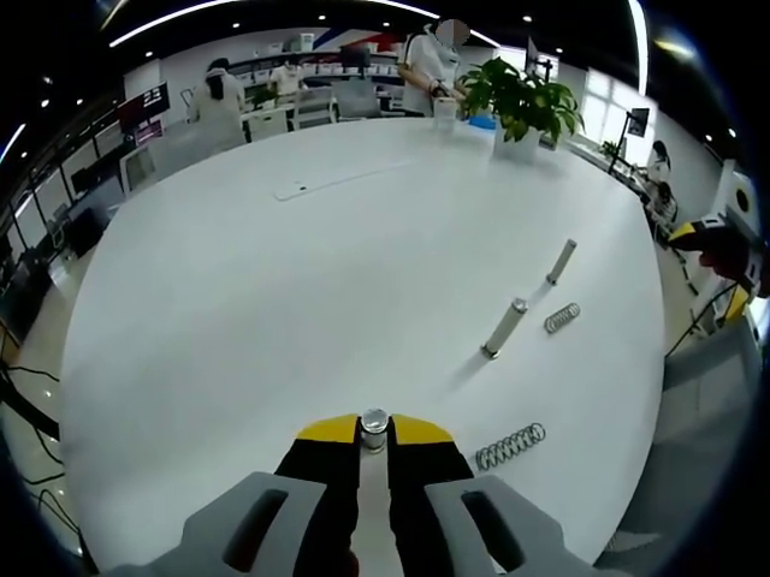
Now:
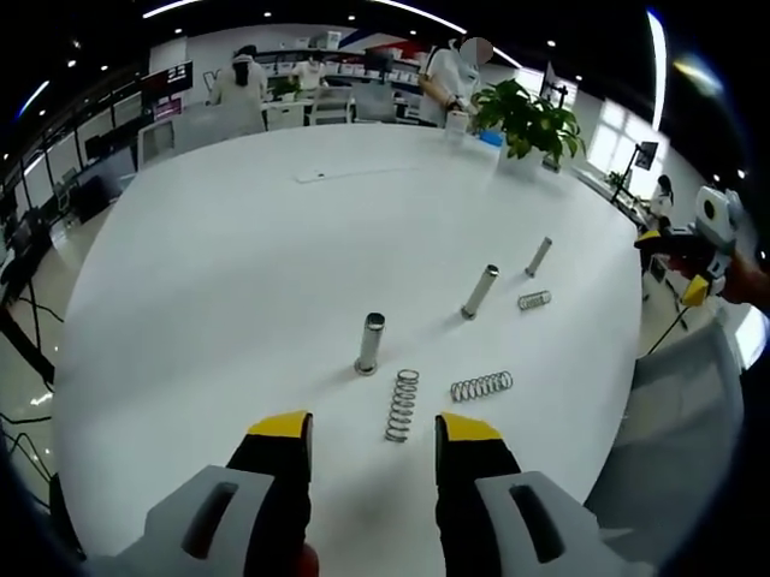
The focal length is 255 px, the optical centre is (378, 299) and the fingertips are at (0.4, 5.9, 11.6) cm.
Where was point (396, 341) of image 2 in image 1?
[416, 396]
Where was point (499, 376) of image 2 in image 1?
[530, 431]
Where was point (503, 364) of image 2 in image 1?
[534, 411]
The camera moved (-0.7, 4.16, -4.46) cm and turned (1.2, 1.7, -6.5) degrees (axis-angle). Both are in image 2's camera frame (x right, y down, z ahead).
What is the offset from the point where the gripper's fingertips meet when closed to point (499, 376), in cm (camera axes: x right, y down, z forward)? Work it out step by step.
Same point in image 1: (530, 431)
Lens distortion: too large to triangulate
Depth ≈ 19.0 cm
Right of the camera ≈ 10.2 cm
Down from the camera ≈ 6.5 cm
From the fingertips = (right, down, depth) - fingertips = (10.2, 6.5, 19.0) - (0.4, 5.9, 11.6) = (9.8, 0.6, 7.4) cm
If I closed now, would that point be between the fingertips? no
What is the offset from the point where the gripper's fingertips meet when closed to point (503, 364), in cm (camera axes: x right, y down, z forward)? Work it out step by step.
Same point in image 1: (534, 411)
Lens distortion: too large to triangulate
Depth ≈ 20.1 cm
Right of the camera ≈ 11.0 cm
Down from the camera ≈ 5.7 cm
From the fingertips = (right, down, depth) - fingertips = (11.0, 5.7, 20.1) - (0.4, 5.9, 11.6) = (10.6, -0.2, 8.5) cm
If I closed now, would that point be between the fingertips? no
